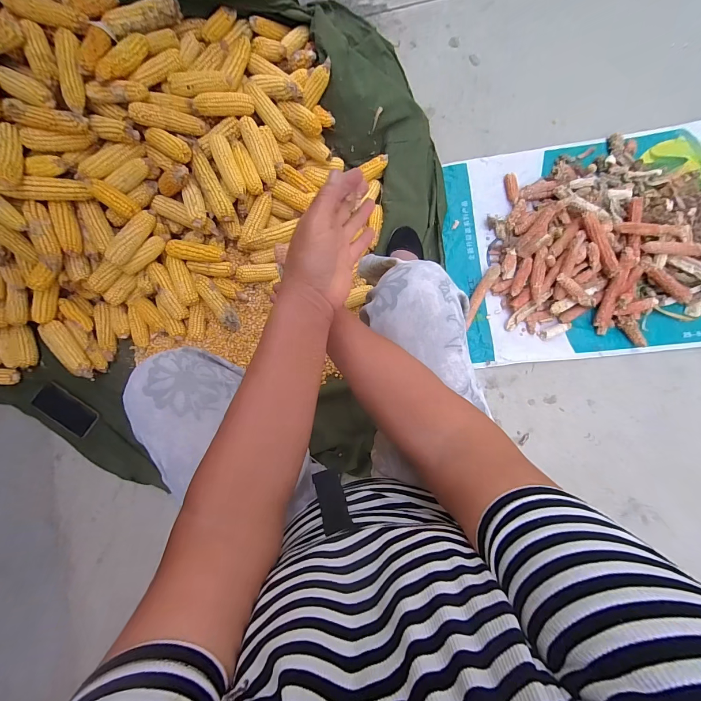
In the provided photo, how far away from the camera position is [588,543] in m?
0.175

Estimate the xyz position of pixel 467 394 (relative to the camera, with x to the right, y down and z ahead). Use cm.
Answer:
(13.6, 5.1, 38.0)

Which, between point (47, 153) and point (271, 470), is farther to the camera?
point (47, 153)

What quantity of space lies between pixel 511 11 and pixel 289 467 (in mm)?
1390

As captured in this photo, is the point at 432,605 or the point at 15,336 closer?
the point at 432,605

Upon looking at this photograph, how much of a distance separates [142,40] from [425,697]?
111.2 cm

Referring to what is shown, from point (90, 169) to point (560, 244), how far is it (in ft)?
3.750

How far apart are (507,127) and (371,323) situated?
0.917 m

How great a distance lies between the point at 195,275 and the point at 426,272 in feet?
2.199

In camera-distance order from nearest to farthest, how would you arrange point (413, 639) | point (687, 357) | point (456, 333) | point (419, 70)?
point (413, 639) → point (456, 333) → point (687, 357) → point (419, 70)

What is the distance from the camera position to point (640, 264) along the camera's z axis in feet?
2.683

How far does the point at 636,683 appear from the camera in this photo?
0.125 meters

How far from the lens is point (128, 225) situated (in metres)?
0.761

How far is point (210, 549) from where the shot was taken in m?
0.240

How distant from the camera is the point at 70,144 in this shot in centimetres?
69.5

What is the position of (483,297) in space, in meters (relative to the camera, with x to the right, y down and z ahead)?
(0.353, -0.141, 0.867)

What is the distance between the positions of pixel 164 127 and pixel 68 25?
23.6 cm

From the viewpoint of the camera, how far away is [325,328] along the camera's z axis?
0.312m

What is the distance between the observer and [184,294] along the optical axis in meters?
0.819

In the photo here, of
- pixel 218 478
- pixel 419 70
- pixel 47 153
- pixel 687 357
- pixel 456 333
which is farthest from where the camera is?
pixel 419 70

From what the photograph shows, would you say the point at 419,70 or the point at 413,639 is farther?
the point at 419,70

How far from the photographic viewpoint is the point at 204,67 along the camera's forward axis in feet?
2.523

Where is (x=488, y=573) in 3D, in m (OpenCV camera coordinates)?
(0.085, 0.138, 0.203)
